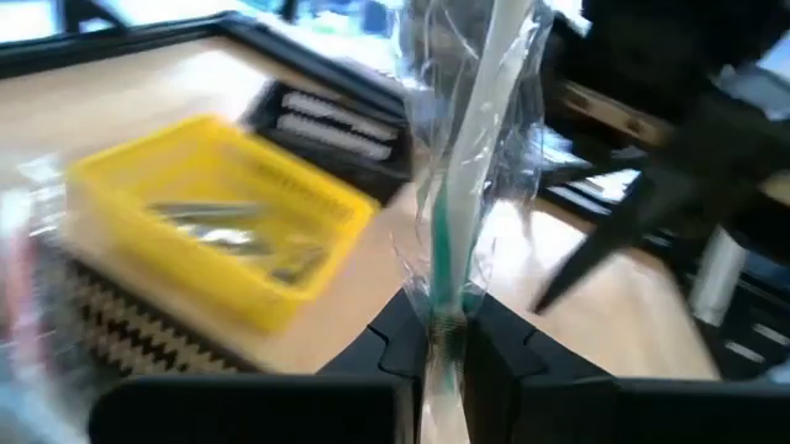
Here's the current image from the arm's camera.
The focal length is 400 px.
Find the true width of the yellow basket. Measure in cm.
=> 15.2 cm.
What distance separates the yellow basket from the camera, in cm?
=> 30.7 cm.
